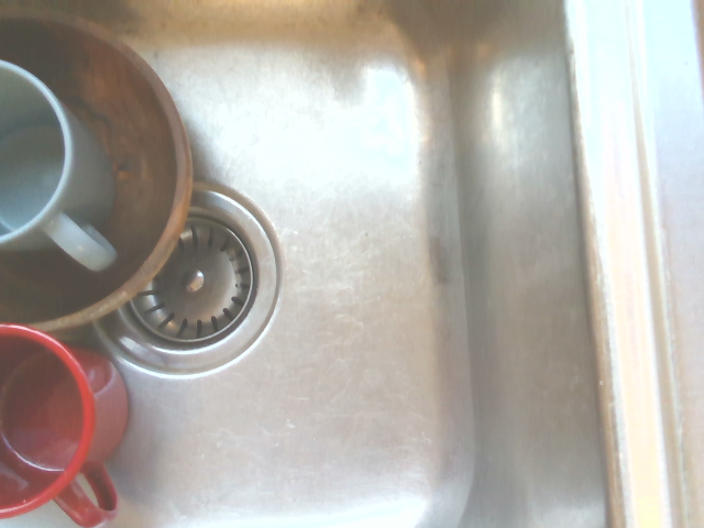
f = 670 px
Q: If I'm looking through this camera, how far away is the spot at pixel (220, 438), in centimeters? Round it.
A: approx. 40 centimeters
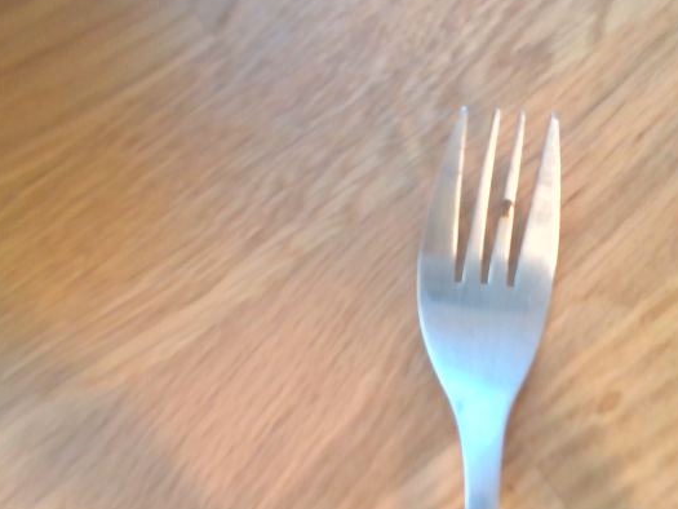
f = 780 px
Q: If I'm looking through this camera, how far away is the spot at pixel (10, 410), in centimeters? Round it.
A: approx. 17 centimeters
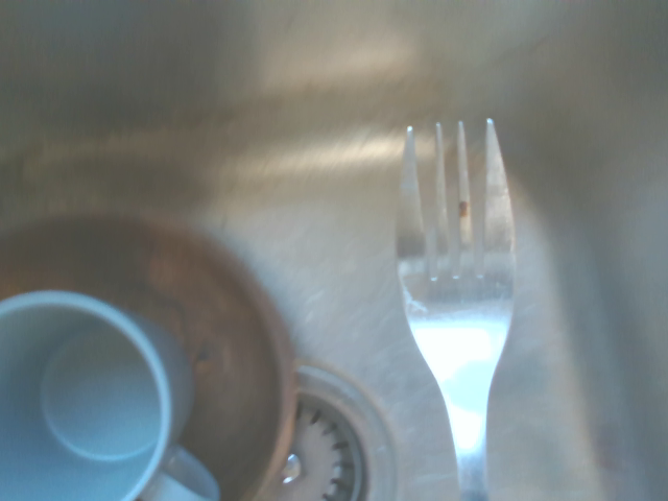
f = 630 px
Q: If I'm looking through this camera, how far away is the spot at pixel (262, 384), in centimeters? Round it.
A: approx. 31 centimeters
